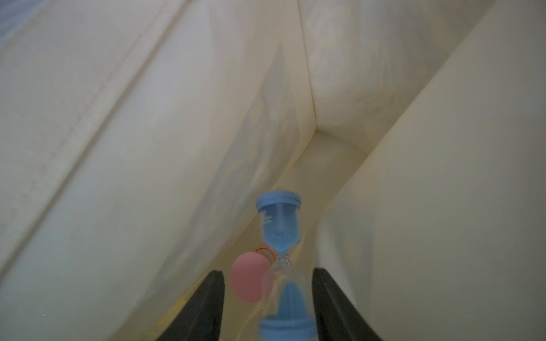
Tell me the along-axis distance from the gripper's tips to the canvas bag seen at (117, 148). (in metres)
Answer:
The canvas bag seen at (117, 148) is 0.027 metres ahead.
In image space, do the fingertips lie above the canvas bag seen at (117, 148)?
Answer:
No.
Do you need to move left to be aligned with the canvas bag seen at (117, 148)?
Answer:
Yes.
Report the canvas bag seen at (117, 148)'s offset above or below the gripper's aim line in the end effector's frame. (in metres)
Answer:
The up/down move of the end effector in its own frame that lines it up with the canvas bag seen at (117, 148) is 0.054 metres up.
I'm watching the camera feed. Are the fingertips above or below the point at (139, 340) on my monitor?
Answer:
The fingertips appear above the point at (139, 340) in the image.
